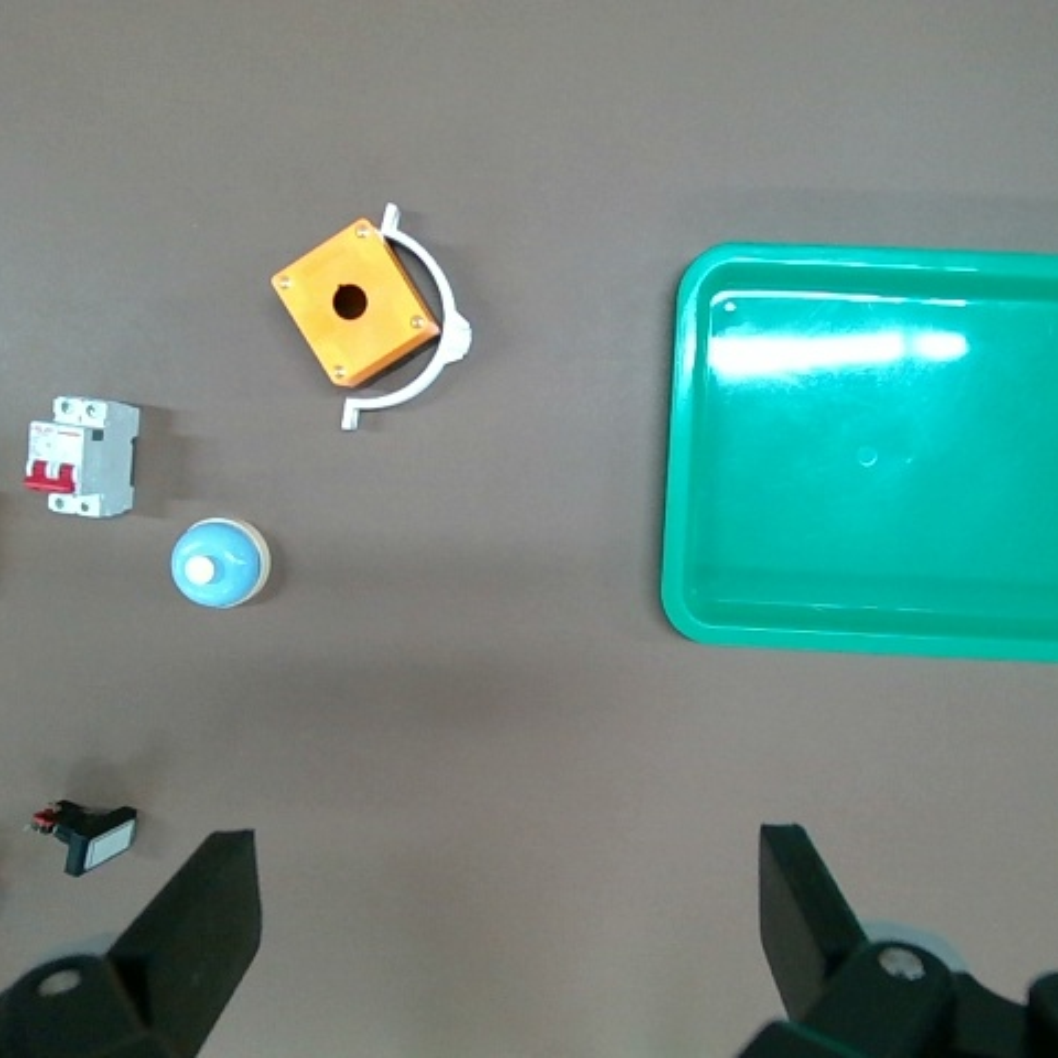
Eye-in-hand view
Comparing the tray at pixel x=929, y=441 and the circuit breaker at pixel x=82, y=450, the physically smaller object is the circuit breaker.
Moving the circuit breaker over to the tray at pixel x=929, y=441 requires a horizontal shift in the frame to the right.
